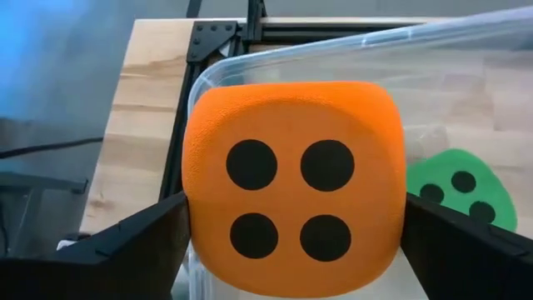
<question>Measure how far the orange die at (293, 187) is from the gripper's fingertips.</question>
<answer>0.023 metres.</answer>
